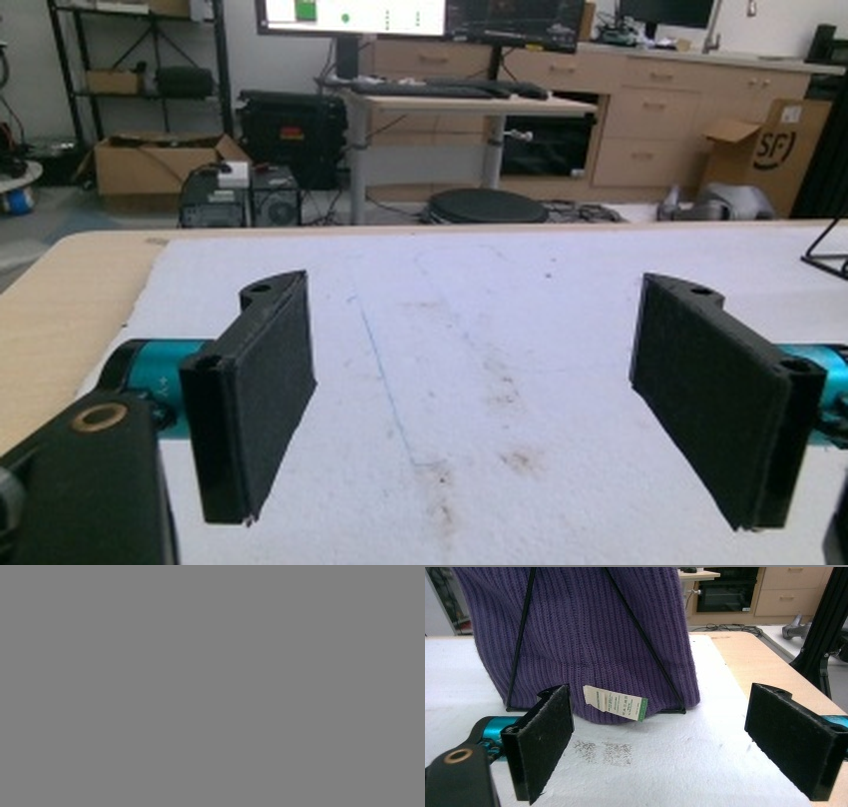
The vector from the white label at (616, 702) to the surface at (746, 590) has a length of 2725 mm.
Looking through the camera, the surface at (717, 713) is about 219 mm away.
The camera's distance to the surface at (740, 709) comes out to 223 mm.
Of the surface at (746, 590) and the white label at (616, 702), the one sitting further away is the surface at (746, 590).
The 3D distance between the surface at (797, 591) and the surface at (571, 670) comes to 2915 mm.
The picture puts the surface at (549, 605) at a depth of 180 mm.
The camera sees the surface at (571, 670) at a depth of 204 mm.
